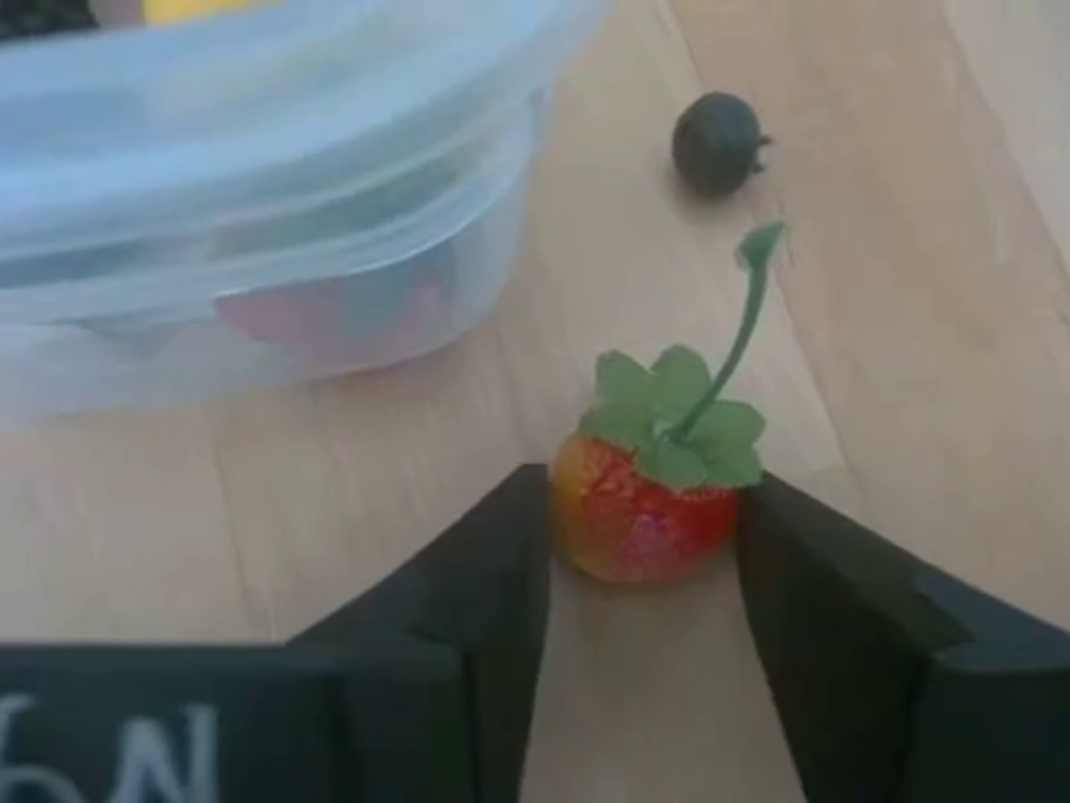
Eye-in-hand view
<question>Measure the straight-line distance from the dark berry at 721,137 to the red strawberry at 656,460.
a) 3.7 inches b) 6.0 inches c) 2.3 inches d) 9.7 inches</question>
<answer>c)</answer>
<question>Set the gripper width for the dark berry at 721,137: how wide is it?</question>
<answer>0.6 inches</answer>
